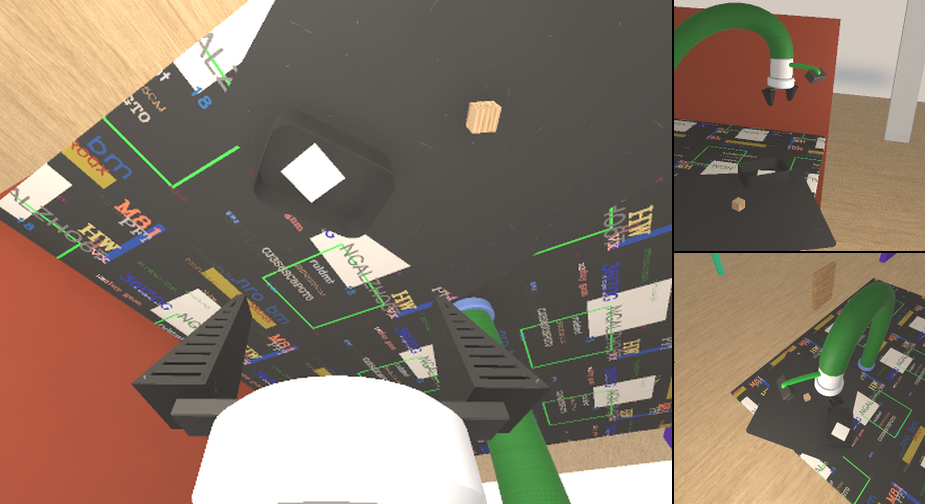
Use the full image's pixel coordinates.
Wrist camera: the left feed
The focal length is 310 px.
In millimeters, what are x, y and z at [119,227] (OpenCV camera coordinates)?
(-354, -40, 512)

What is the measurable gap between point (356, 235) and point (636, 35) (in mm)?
376

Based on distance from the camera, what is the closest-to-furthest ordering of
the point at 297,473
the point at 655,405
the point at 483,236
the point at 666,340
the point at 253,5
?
the point at 297,473 → the point at 253,5 → the point at 483,236 → the point at 666,340 → the point at 655,405

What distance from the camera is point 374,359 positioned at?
0.755 metres

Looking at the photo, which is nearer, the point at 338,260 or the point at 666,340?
the point at 338,260

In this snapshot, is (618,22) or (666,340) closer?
(618,22)

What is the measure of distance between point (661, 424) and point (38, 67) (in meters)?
2.197

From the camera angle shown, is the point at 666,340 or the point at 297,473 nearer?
the point at 297,473

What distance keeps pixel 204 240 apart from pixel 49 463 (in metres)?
0.383

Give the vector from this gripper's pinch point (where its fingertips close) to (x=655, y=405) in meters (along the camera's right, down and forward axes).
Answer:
(0.901, 0.405, 0.736)

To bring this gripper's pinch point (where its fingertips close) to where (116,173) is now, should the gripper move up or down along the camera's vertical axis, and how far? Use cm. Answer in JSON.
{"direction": "up", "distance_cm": 13.8}

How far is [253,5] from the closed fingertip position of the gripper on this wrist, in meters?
0.340

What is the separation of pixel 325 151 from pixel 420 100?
0.436ft

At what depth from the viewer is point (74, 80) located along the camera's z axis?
0.972 meters

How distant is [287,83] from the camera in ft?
1.212

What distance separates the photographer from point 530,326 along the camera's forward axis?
66.3cm

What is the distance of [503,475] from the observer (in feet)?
1.254

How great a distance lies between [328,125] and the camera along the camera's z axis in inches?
15.75

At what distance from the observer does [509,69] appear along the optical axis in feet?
1.172

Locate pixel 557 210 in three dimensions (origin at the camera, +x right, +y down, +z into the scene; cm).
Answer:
(33.5, -6.3, 47.7)

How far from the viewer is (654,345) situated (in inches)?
27.66

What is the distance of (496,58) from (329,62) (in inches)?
7.31

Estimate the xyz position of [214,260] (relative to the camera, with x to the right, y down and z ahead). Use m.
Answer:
(-0.215, 0.015, 0.556)

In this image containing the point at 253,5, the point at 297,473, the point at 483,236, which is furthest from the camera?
the point at 483,236

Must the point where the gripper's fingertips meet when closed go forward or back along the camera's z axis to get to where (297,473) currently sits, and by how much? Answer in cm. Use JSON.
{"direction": "back", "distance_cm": 8.5}

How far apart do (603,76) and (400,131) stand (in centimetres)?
23.3

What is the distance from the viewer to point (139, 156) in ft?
1.419
